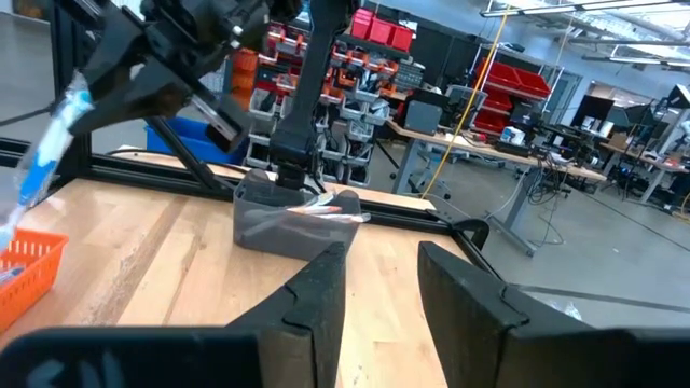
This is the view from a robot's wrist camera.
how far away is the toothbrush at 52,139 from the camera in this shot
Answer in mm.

Maybe 234 mm.

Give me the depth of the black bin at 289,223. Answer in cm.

Depth: 52.3 cm.

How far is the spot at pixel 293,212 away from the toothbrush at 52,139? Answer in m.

I get 0.317 m.

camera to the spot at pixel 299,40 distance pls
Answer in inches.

I'd estimate 81.4 in.

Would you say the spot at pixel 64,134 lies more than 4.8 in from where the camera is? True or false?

True

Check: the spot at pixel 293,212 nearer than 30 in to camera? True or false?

True

